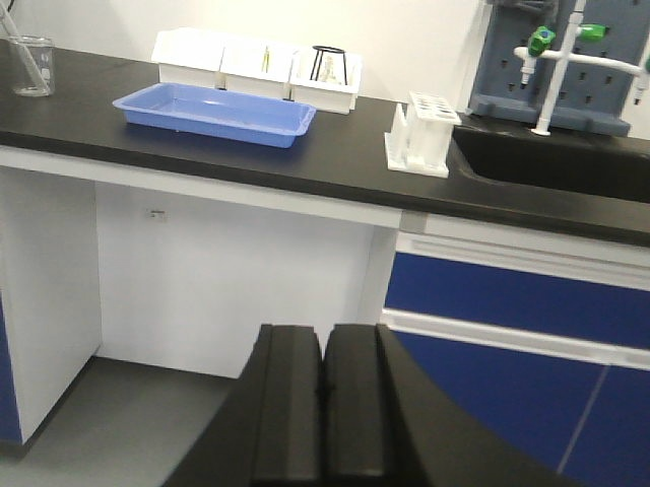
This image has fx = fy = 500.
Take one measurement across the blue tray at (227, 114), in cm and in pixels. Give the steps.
Physical size ≈ 32.8 cm
Edge pixels: (122, 97), (306, 127)
Size in the image = √((306 - 122)² + (127 - 97)²) = 186 px
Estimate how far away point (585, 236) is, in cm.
74.2
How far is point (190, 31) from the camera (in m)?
1.317
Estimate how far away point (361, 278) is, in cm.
122.9
